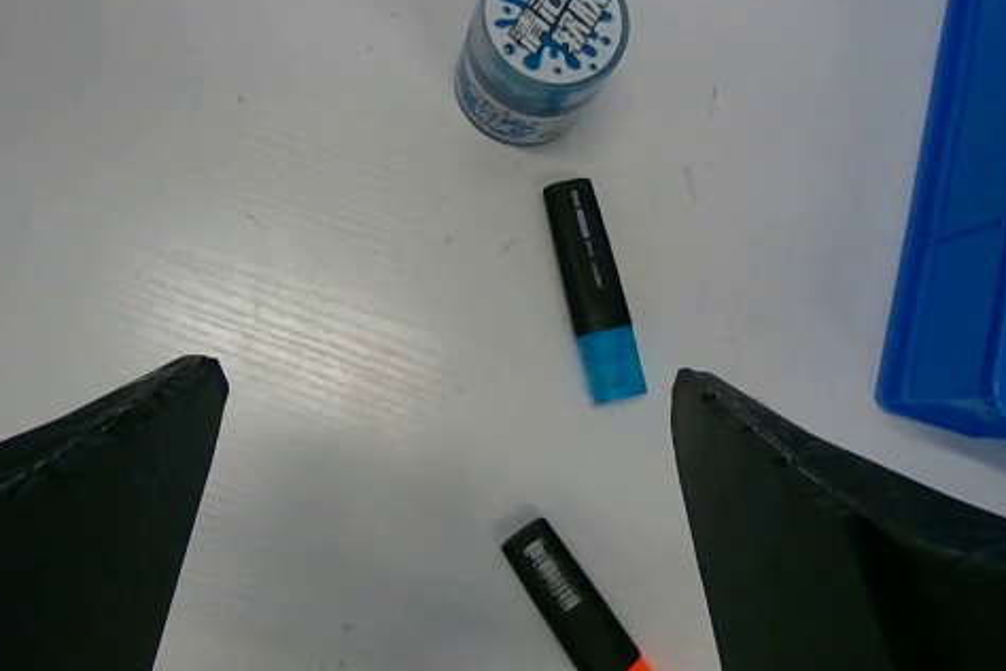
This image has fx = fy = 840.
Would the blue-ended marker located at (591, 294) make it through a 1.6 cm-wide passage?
no
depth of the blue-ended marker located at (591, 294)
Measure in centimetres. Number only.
38.1
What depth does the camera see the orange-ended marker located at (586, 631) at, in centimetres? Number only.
35.6
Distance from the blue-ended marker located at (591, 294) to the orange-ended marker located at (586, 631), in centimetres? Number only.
14.7
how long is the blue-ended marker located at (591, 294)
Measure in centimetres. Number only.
10.4
